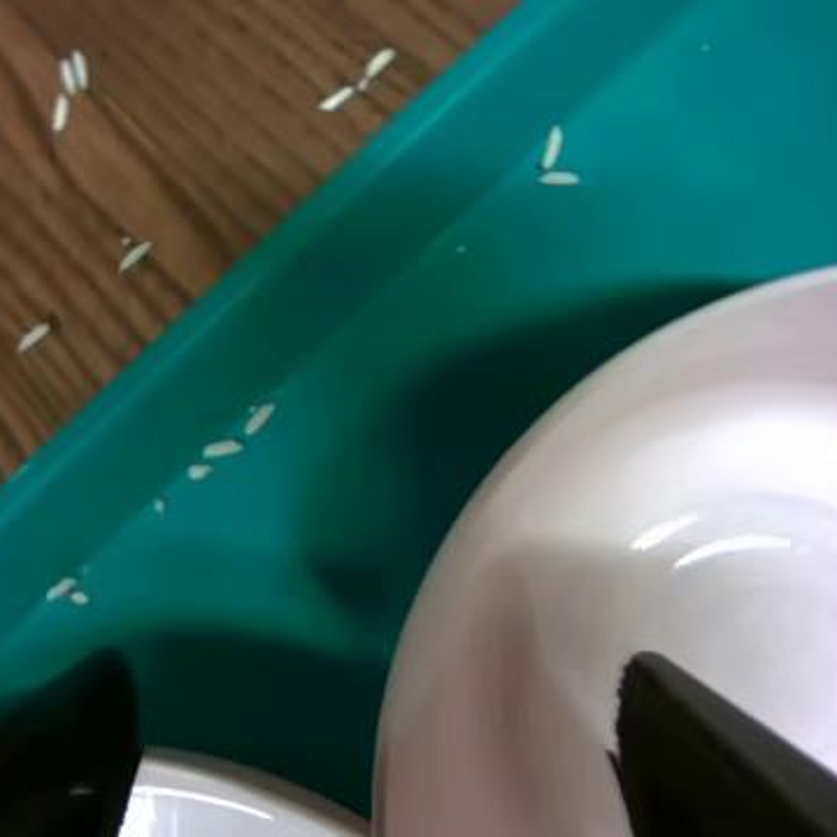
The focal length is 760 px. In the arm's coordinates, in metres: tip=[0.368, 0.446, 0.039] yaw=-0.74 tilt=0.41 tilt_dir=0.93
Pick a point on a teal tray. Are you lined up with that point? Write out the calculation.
Teal tray: at (807, 131)
Where the gripper would land: (372, 692)
Error right in the image ~ 0.071 m
Error up in the image ~ 0.082 m
Image right, in the arm's axes = (cos(yaw), sin(yaw)) = (cos(-0.74), sin(-0.74)) = (0.738, -0.674)
Image up, in the arm's axes = (-sin(yaw), cos(yaw)) = (0.674, 0.738)
Move = error right * image right + error up * image up = 0.071 * (0.738, -0.674) + 0.082 * (0.674, 0.738) = (0.108, 0.013) m
New position = tip + move = (0.368, 0.446) + (0.108, 0.013) = (0.476, 0.459) m
Distance to move = sqrt(0.108**2 + 0.013**2) = 0.109 m
Lined up (within 0.02 m)? 0.109 >= 0.02, so no
